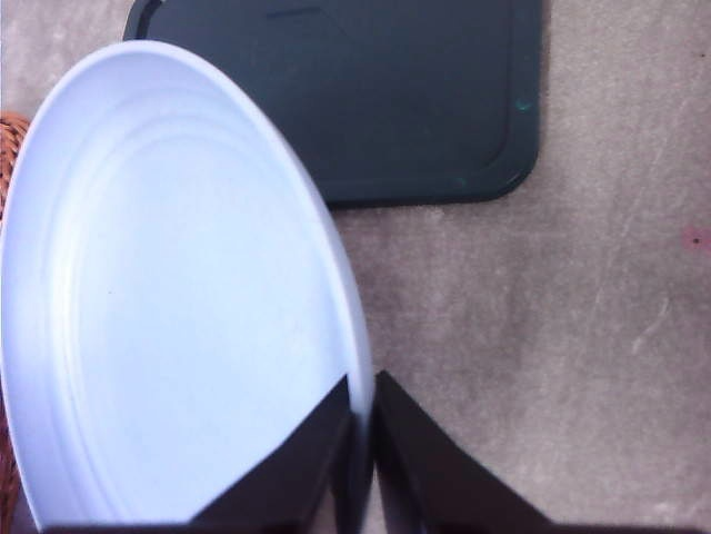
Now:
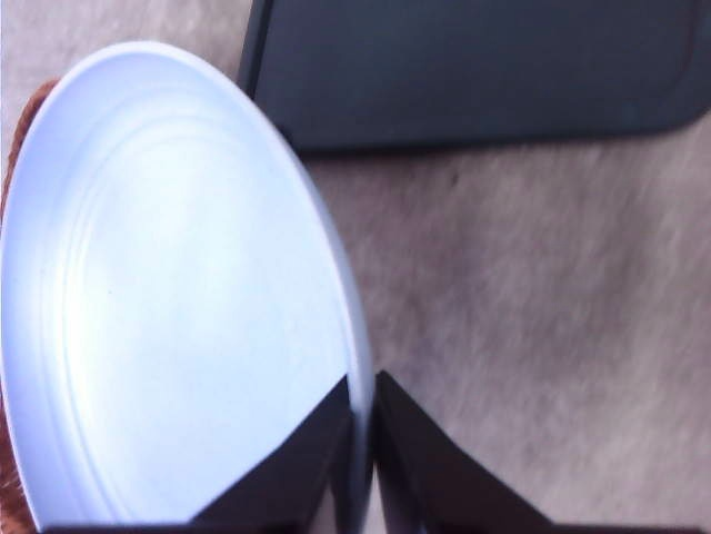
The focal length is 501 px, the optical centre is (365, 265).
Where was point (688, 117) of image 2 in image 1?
[509, 181]
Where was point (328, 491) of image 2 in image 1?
on the gripper
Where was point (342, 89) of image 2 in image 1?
hidden
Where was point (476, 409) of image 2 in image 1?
hidden
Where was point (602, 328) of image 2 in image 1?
[454, 368]
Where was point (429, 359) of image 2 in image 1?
hidden
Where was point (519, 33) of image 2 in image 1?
[372, 105]
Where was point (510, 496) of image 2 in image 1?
on the gripper
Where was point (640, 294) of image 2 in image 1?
[482, 335]
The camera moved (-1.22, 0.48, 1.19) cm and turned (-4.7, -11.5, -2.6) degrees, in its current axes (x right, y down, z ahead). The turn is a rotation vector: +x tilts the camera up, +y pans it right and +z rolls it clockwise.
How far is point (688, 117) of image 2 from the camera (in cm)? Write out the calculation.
Same point in image 1: (509, 181)
Lens distortion: small
Without the rotation = (509, 181) rotated by (4.7, 11.5, 2.6) degrees = (635, 139)
Shift in x = 635 - 688 = -53 px
Pixels from centre = 635 - 365 = 270 px
Depth = (focal length · move right - pixels from centre · move ahead) / shift = (501 · (-1.22) - 270 · 1.19) / (-53) = (-611.22 - 321.3) / (-53) = -932.52 / (-53) = 17.6 cm
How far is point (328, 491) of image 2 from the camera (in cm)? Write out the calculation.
Same point in image 1: it moves with the camera, so can't triangulate
Estimated depth ≈ 7.3 cm
